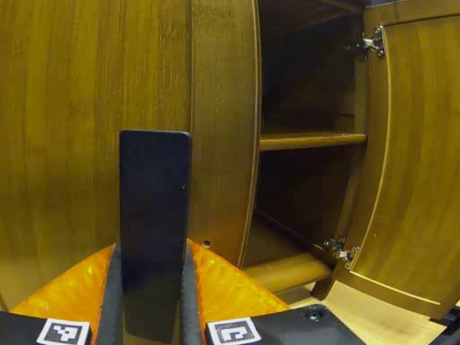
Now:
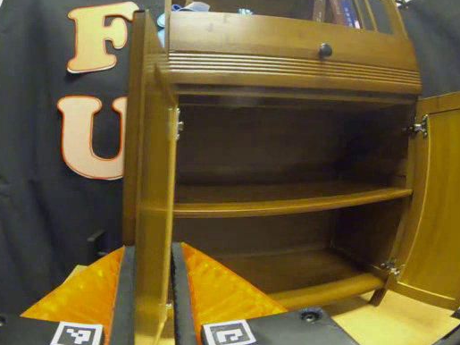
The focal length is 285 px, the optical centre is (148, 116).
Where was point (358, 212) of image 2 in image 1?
[284, 168]
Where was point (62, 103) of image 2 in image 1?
out of view
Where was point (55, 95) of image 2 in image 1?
out of view
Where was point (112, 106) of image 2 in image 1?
out of view
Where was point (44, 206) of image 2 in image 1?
out of view
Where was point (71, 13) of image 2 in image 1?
out of view
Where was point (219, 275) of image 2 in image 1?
on the gripper
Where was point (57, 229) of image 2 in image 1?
out of view
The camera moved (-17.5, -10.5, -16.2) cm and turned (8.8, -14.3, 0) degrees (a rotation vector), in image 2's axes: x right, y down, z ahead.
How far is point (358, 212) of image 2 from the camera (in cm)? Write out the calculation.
In image 1: (284, 168)
Lens distortion: too large to triangulate
Depth ≈ 62.8 cm
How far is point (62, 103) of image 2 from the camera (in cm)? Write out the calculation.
In image 1: out of view, so can't triangulate
Depth ≈ 102.8 cm
